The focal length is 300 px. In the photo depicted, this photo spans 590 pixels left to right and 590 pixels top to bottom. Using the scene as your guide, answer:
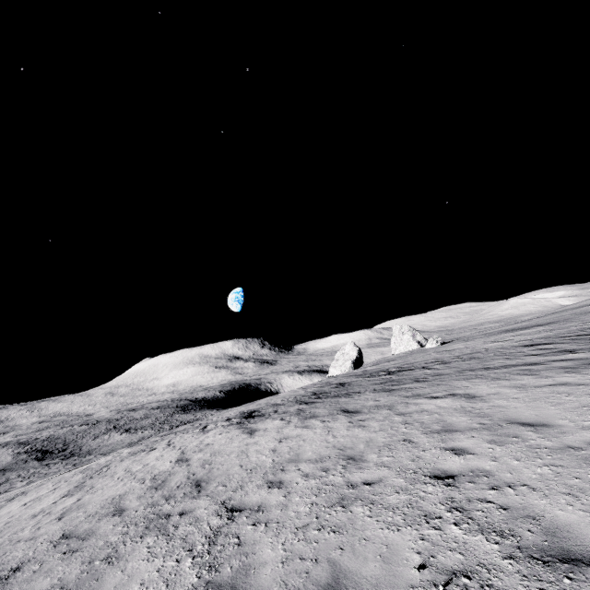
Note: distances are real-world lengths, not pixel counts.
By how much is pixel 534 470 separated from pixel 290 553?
13.8 feet

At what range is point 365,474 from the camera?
245 inches

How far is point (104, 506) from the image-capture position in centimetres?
804

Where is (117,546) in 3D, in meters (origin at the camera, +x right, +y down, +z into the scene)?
(-3.49, 4.94, 5.80)

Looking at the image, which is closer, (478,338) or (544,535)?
(544,535)

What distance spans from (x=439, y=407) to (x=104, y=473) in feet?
44.9

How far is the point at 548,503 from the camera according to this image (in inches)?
163

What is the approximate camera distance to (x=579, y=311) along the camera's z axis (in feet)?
115

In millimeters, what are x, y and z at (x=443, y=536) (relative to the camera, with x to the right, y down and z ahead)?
(2036, 3297, 4035)

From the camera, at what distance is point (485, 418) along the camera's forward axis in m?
7.53

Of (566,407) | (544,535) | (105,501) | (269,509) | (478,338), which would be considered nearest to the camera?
(544,535)

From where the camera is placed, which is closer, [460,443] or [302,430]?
[460,443]

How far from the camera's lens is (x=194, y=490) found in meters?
7.56

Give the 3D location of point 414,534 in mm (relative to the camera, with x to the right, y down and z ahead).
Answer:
(1701, 3408, 4203)

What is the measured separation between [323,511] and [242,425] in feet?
32.1

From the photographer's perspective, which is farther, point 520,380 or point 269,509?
point 520,380

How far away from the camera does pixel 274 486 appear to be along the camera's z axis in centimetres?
672

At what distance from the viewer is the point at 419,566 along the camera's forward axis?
11.9 ft

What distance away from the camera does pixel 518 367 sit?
38.7 ft

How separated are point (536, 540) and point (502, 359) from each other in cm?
1250

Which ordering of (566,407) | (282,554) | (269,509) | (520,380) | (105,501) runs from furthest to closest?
1. (520,380)
2. (105,501)
3. (566,407)
4. (269,509)
5. (282,554)

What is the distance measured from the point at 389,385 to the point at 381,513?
10.4 metres

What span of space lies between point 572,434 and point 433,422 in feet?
9.57
